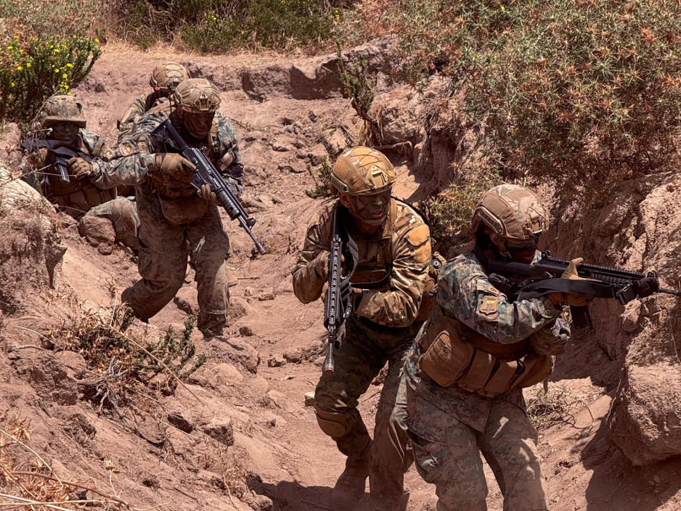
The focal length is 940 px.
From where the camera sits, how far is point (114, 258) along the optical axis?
10.7 m

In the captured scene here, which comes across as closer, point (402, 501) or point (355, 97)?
point (402, 501)

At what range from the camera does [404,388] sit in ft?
16.6

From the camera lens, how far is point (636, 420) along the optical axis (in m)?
4.89

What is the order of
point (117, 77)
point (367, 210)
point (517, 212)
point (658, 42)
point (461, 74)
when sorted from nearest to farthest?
point (517, 212)
point (367, 210)
point (658, 42)
point (461, 74)
point (117, 77)

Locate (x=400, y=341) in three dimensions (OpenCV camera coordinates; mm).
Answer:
(358, 509, 5590)

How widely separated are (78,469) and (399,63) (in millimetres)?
8808

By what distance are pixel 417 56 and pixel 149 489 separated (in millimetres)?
5711

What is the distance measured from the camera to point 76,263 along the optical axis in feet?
30.8

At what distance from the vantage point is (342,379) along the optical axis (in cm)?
553

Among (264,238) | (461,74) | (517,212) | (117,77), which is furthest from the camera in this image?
(117,77)

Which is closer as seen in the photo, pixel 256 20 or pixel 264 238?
pixel 264 238

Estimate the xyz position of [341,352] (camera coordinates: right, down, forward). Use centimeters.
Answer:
(1, 58, 562)

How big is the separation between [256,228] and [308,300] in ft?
21.2

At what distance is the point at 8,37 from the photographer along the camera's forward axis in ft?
45.0

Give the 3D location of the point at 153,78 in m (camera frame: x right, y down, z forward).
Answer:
(-2.02, -1.91, 10.11)

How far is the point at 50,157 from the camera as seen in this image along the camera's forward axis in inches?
403

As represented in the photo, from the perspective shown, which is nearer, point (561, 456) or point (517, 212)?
point (517, 212)

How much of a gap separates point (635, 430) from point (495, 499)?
3.88 ft

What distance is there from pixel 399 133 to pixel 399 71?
3.59 feet

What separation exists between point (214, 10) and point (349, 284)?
1227 cm

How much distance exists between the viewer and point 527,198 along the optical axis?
14.7 feet

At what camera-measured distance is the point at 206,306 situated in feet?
26.5
